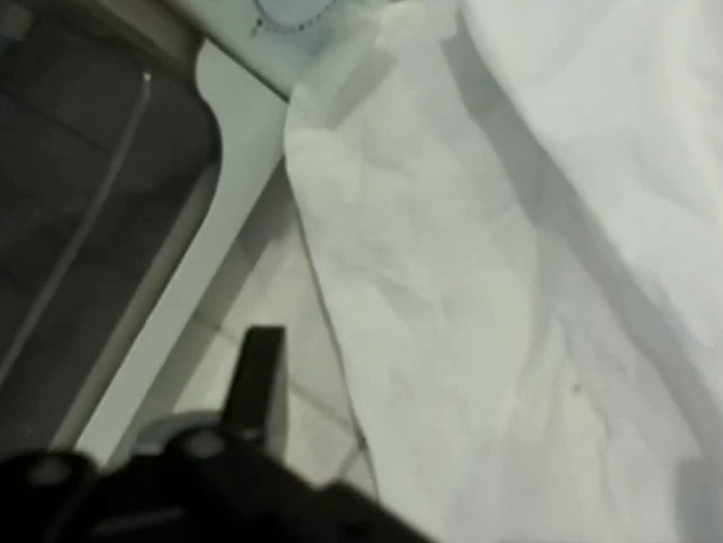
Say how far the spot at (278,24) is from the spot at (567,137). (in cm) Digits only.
8.0
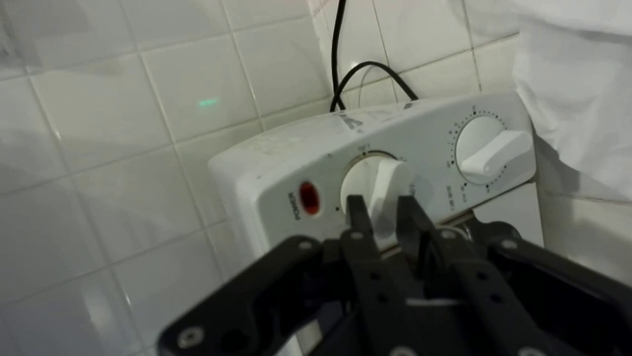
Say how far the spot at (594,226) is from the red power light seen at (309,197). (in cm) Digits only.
18.7
